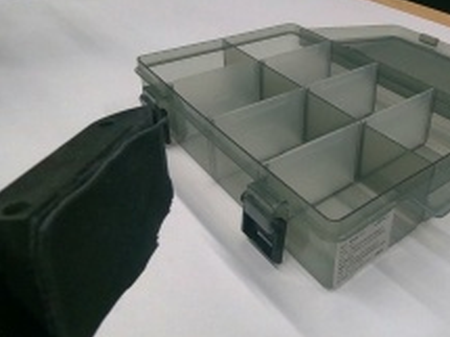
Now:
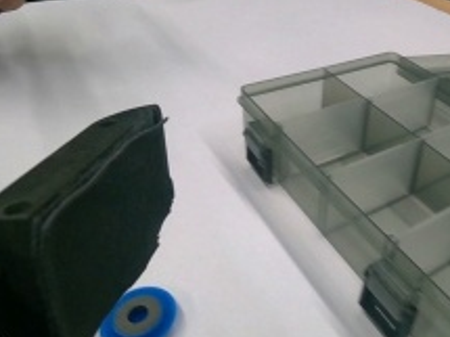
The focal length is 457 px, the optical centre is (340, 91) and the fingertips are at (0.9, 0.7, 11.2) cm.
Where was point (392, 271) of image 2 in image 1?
[263, 190]
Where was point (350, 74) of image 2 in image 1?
[251, 44]
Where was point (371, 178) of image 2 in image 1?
[259, 126]
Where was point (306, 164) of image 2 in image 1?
[194, 115]
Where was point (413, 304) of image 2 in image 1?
[281, 217]
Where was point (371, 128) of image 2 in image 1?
[267, 89]
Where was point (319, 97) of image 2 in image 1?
[220, 67]
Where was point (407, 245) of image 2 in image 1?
[279, 170]
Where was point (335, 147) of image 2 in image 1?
[231, 106]
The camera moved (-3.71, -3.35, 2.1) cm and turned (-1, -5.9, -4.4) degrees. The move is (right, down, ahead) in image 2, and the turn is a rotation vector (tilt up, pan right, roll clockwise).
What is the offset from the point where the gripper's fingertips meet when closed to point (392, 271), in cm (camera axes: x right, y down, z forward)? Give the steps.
Match in image 1: (263, 190)
Lens distortion: small
Without the rotation = (263, 190) rotated by (1, 5.9, 4.4) degrees = (304, 176)
Disparity in y = 176 - 271 = -95 px
Pixels from centre = 176 - 91 = 85 px
Depth = (focal length × move down - pixels from centre × move ahead) / disparity = (457 × (-3.35) - 85 × 2.1) / (-95) = (-1530.95 - 178.5) / (-95) = -1709.45 / (-95) = 18.0 cm
Right of the camera = (x - centre x) × depth / focal length = (392 - 340) × 18.0 / 457 = 2.0 cm
Down from the camera = (y - centre y) × depth / focal length = (271 - 91) × 18.0 / 457 = 7.1 cm
Offset = (right, down, depth) - fingertips = (2.0, 7.1, 18.0) - (0.9, 0.7, 11.2) = (1.1, 6.4, 6.8) cm
Is that point where the fingertips would close? no
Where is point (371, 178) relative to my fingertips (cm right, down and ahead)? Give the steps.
Match in image 1: (259, 126)
Lens distortion: small
Without the rotation = (259, 126) rotated by (1, 5.9, 4.4) degrees = (305, 113)
Disparity in x = 305 - 371 = -66 px
Pixels from centre = 305 - 340 = -35 px
Depth = (focal length × move right - pixels from centre × move ahead) / disparity = (457 × (-3.71) - (-35) × 2.1) / (-66) = (-1695.47 - (-73.5)) / (-66) = -1621.97 / (-66) = 24.6 cm
Right of the camera = (x - centre x) × depth / focal length = (371 - 340) × 24.6 / 457 = 1.7 cm
Down from the camera = (y - centre y) × depth / focal length = (178 - 91) × 24.6 / 457 = 4.7 cm
Offset = (right, down, depth) - fingertips = (1.7, 4.7, 24.6) - (0.9, 0.7, 11.2) = (0.8, 4.0, 13.4) cm
Is that point where the fingertips would close? no
